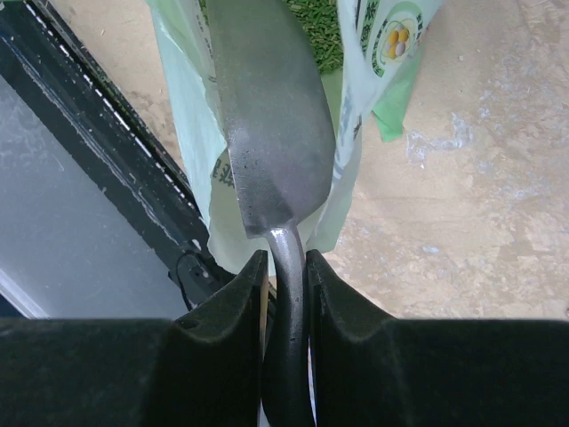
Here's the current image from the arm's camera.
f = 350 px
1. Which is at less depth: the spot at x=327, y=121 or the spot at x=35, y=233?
spot at x=327, y=121
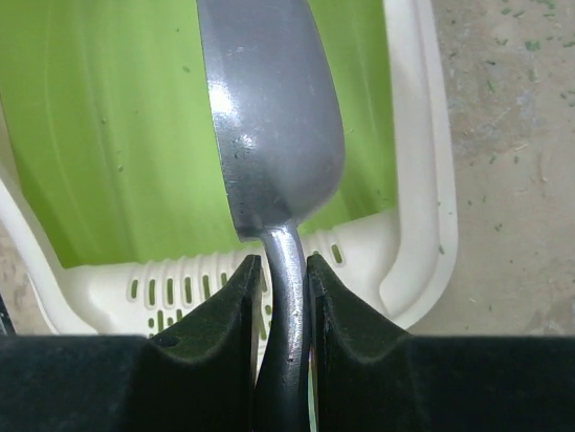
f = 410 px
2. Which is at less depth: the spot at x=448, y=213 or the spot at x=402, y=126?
spot at x=402, y=126
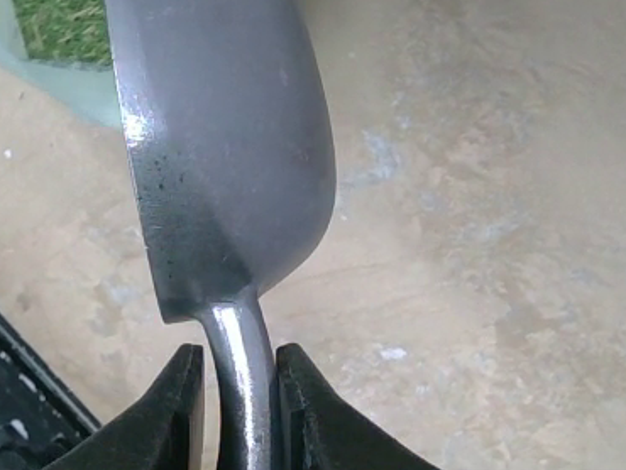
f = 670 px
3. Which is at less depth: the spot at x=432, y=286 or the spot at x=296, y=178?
spot at x=296, y=178
